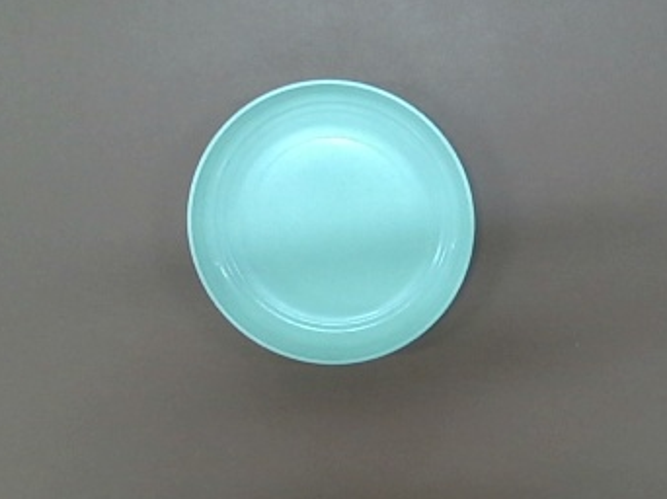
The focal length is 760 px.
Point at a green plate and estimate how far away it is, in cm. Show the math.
Location: (330, 223)
Endpoints: (188, 222), (474, 222)
Span in pixels = 474 - 188 = 286 px
Actual span ≈ 19.9 cm
Distance from the camera = focal length * actual span / span in pixels = 760 * 19.9 / 286 = 52.9 cm
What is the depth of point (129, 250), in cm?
55.4
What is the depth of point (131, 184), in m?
0.544
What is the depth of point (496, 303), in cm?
55.4
